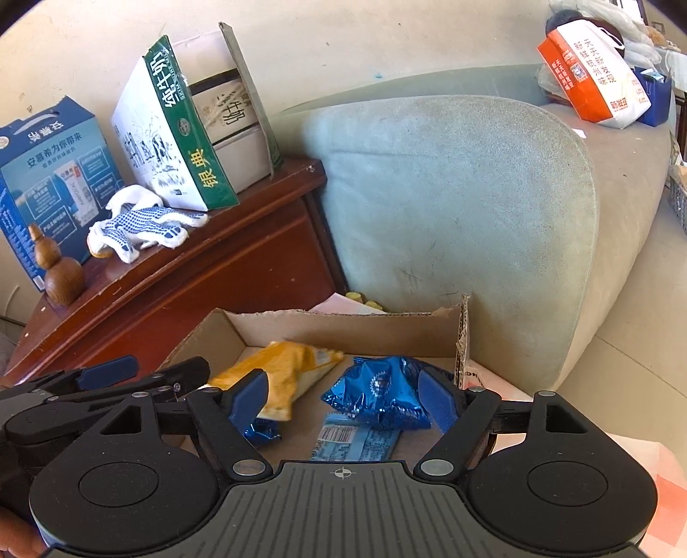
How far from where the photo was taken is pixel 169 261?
11.62 inches

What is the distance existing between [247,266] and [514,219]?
29.2 centimetres

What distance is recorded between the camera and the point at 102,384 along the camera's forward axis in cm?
17.8

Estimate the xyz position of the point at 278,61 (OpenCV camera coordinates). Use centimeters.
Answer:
(-15.2, -54.7, 58.6)

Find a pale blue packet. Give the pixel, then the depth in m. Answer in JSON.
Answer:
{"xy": [356, 442], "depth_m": 0.231}

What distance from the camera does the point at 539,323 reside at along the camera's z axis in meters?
0.20

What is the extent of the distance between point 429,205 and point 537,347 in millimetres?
142

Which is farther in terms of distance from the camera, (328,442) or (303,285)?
(303,285)

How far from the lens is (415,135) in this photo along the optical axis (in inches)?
8.20

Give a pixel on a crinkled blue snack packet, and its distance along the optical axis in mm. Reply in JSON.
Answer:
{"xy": [378, 395], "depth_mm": 230}

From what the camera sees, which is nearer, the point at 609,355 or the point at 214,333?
the point at 214,333

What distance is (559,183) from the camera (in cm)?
14.4

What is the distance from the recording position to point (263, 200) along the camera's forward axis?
32.8cm

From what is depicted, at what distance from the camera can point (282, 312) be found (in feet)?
1.09

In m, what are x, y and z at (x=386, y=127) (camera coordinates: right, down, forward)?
(0.034, -0.135, 0.229)

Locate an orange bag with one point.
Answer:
(593, 73)

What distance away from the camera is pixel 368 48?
0.67 meters

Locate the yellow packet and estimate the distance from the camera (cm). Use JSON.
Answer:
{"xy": [279, 373], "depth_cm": 27.4}

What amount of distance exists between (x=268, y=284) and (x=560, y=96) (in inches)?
50.29

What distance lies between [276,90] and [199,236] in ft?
1.71

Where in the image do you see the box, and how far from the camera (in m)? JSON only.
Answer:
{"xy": [344, 329], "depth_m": 0.314}

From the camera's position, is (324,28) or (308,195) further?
(324,28)
